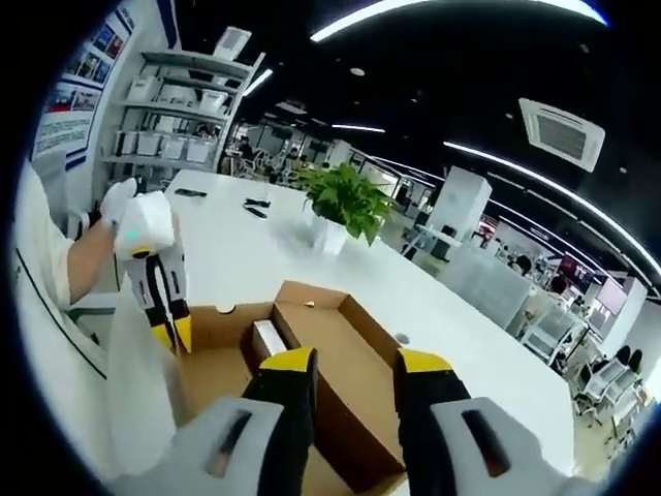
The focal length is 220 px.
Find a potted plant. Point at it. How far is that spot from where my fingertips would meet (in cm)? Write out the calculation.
Where the fingertips would meet: pixel (366, 341), depth: about 12.8 cm
Potted plant: pixel (349, 204), depth: about 71.8 cm
Ahead = object depth - fingertip depth = 71.8 - 12.8 = 59.0 cm
Right of the fingertips: about -0.7 cm
Down from the fingertips: about -21.7 cm
Straight-line distance = sqrt(ahead^2 + right^2 + down^2) = sqrt(59.0^2 + (-0.7)^2 + (-21.7)^2) = 62.9 cm
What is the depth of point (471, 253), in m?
1.01
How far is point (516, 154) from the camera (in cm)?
246.7
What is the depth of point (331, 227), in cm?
75.6
